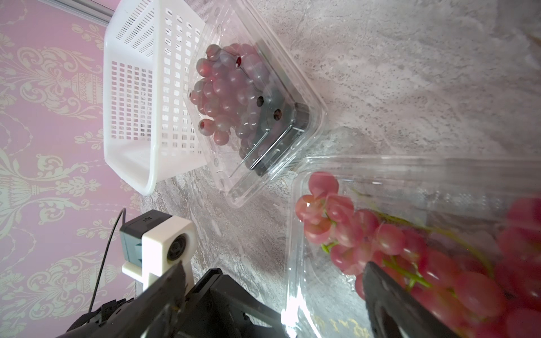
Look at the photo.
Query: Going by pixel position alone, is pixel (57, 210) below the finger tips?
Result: no
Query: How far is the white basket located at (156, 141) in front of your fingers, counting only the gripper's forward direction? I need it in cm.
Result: 14.5
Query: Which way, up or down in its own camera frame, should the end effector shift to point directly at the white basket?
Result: up
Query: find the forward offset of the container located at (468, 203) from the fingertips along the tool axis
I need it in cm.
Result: 4.1
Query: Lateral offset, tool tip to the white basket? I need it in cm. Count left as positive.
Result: 13.3
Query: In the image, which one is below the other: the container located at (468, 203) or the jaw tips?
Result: the jaw tips
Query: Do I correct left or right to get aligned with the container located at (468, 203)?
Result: right
